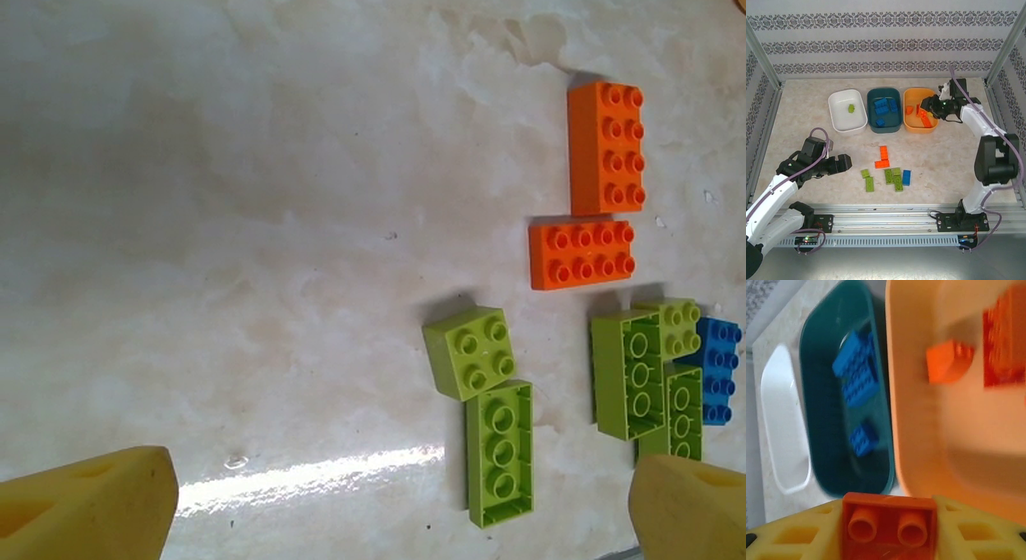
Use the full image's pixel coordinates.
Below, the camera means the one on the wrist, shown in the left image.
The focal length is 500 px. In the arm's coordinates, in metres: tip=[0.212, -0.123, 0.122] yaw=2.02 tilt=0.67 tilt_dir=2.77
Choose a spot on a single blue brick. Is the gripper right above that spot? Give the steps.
Single blue brick: pixel (718, 371)
Going straight down, the gripper lands at: (258, 377)
Gap right in the picture ≈ 0.265 m
Gap up in the picture ≈ -0.016 m
Picture right, in the arm's axes = (cos(yaw), sin(yaw)) = (cos(2.02), sin(2.02)) = (-0.434, 0.901)
Picture up, in the arm's axes = (-sin(yaw), cos(yaw)) = (-0.901, -0.434)
Move = gap right × picture right + gap up × picture up = 0.265 × (-0.434, 0.901) + (-0.016) × (-0.901, -0.434) = (-0.101, 0.246) m
New position = tip + move = (0.212, -0.123) + (-0.101, 0.246) = (0.111, 0.123) m
Length of the move = √((-0.101)² + 0.246²) = 0.266 m
Lined up (within 0.02 m)? 0.266 ≥ 0.02, so no
